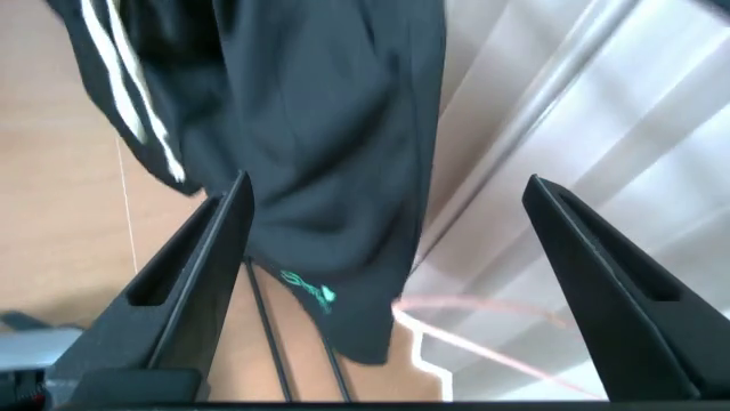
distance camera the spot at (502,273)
86.9 centimetres.
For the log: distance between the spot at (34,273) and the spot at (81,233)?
15.8 centimetres.
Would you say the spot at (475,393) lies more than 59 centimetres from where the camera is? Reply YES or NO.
YES.
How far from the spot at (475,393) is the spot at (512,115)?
82.5 centimetres.
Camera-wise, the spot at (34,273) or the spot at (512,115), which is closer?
The spot at (512,115).
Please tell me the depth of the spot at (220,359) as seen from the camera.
104.6 centimetres.
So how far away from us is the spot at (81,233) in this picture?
113.5 centimetres.
